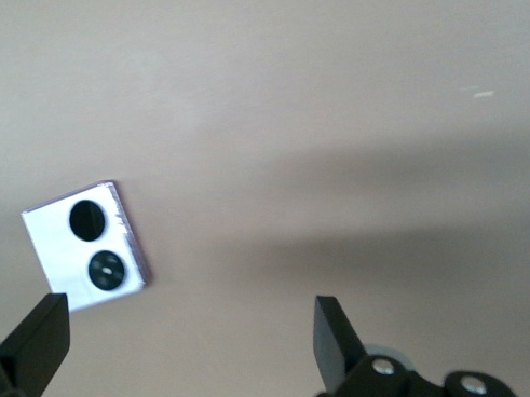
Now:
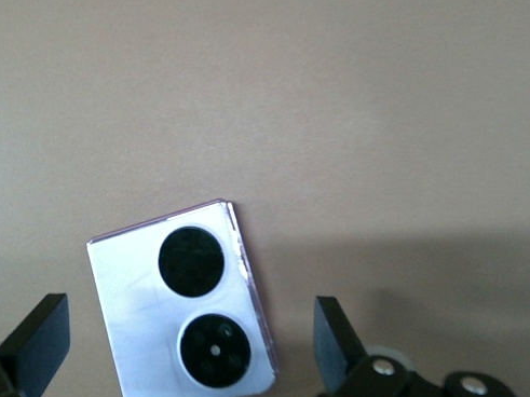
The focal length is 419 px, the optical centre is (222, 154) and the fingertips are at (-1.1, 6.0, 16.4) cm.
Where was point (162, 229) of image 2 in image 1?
[69, 202]
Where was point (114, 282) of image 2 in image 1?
[43, 235]
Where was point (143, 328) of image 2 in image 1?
[64, 261]
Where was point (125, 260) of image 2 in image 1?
[48, 222]
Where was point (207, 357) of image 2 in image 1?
[102, 275]
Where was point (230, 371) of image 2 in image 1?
[116, 281]
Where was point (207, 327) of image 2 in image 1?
[101, 258]
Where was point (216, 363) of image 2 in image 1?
[107, 277]
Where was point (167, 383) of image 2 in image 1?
[82, 291]
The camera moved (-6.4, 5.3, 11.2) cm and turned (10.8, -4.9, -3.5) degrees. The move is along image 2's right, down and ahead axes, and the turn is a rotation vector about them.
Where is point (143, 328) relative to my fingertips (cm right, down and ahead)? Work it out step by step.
Match in image 1: (64, 261)
Lens distortion: small
Corrected for the turn = (64, 261) rotated by (-10.8, 4.9, 3.5) degrees = (86, 336)
Shift in x = 86 - 143 = -57 px
Pixels from centre = 86 - 222 = -136 px
Depth = (focal length * move right - pixels from centre * move ahead) / shift = (419 * (-6.4) - (-136) * 11.2) / (-57) = (-2681.6 - (-1523.2)) / (-57) = -1158.4 / (-57) = 20.3 cm
Right of the camera = (x - centre x) * depth / focal length = (143 - 222) * 20.3 / 419 = -3.8 cm
Down from the camera = (y - centre y) * depth / focal length = (328 - 154) * 20.3 / 419 = 8.4 cm
From the fingertips = (right, down, depth) - fingertips = (-3.8, 8.4, 20.3) - (-1.1, 6.0, 16.4) = (-2.7, 2.4, 3.9) cm
Would closing now pinch that exact spot? no
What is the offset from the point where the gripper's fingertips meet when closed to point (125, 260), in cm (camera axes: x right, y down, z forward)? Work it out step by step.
Match in image 1: (48, 222)
Lens distortion: small
Corrected for the turn = (48, 222) rotated by (-10.8, 4.9, 3.5) degrees = (75, 293)
Shift in x = 75 - 125 = -50 px
Pixels from centre = 75 - 222 = -147 px
Depth = (focal length * move right - pixels from centre * move ahead) / shift = (419 * (-6.4) - (-147) * 11.2) / (-50) = (-2681.6 - (-1646.4)) / (-50) = -1035.2 / (-50) = 20.7 cm
Right of the camera = (x - centre x) * depth / focal length = (125 - 222) * 20.7 / 419 = -4.8 cm
Down from the camera = (y - centre y) * depth / focal length = (260 - 154) * 20.7 / 419 = 5.2 cm
From the fingertips = (right, down, depth) - fingertips = (-4.8, 5.2, 20.7) - (-1.1, 6.0, 16.4) = (-3.7, -0.8, 4.3) cm
Would closing now pinch that exact spot? no
